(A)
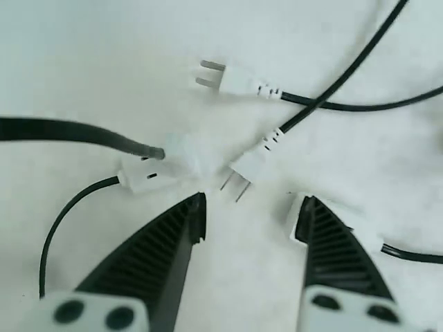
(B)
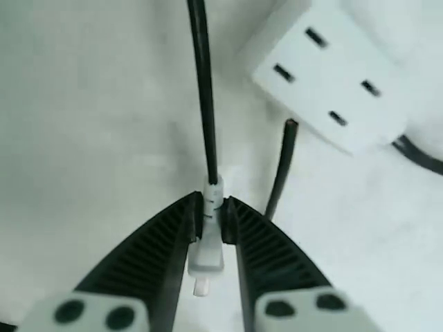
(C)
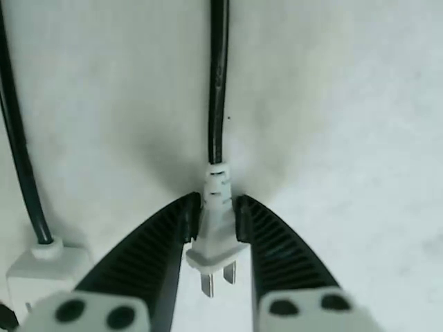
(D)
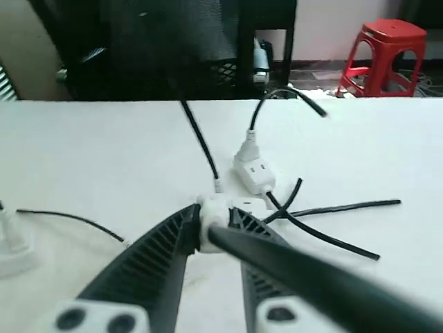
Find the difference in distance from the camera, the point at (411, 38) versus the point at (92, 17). 79.1 centimeters
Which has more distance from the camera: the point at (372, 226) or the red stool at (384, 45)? the red stool at (384, 45)
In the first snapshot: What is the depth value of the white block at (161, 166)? 21.4 centimeters
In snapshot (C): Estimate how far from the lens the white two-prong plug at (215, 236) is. 12.9 centimeters
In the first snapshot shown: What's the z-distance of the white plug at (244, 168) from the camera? 20.1 centimeters
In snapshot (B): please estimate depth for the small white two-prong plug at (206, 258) 13.0 centimeters
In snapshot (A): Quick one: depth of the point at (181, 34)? 20.7 centimeters
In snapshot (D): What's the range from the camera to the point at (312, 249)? 28.5 centimeters
